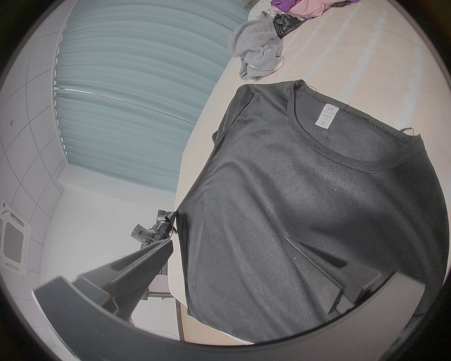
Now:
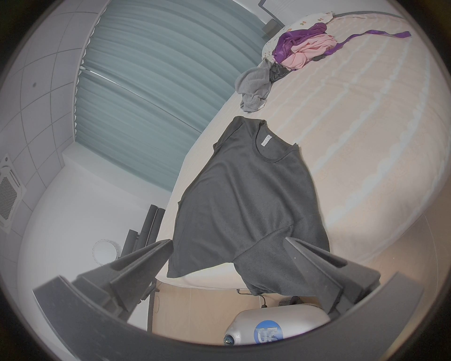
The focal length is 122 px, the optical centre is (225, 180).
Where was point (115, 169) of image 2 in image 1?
[115, 181]
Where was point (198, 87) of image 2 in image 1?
[182, 74]
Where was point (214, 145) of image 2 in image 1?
[214, 135]
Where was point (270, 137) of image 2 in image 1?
[334, 108]
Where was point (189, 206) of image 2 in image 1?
[196, 227]
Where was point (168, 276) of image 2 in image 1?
[190, 311]
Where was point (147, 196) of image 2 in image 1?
[154, 202]
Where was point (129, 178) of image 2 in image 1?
[131, 187]
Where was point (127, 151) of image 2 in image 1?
[123, 161]
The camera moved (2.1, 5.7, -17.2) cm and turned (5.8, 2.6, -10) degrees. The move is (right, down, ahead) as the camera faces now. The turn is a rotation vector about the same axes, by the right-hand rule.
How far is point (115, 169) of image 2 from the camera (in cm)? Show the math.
In image 1: (115, 181)
Lens distortion: too large to triangulate
Depth ≈ 205.6 cm
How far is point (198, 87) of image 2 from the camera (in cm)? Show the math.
In image 1: (182, 74)
Lens distortion: too large to triangulate
Depth ≈ 131.0 cm
